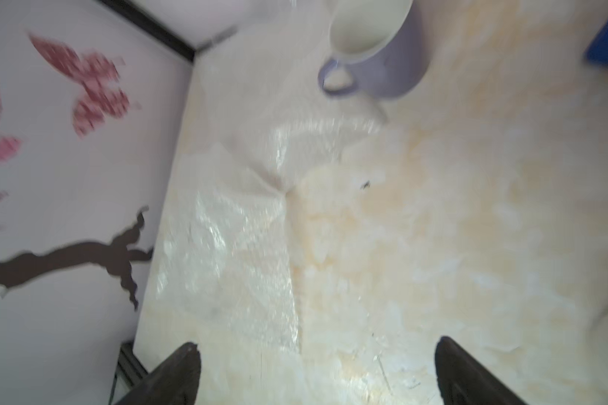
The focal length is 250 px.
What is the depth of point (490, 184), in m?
0.235
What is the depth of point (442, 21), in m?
0.288
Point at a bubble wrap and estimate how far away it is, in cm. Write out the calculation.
Pixel: (221, 251)
Opposite edges: (224, 148), (226, 326)
Apparent span = sqrt((226 - 224)^2 + (326 - 148)^2) = 178 px
Real span: about 31.4 cm
Depth = focal length * real span / apparent span = 250 * 31.4 / 178 = 44.1 cm
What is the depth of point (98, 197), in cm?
56.2
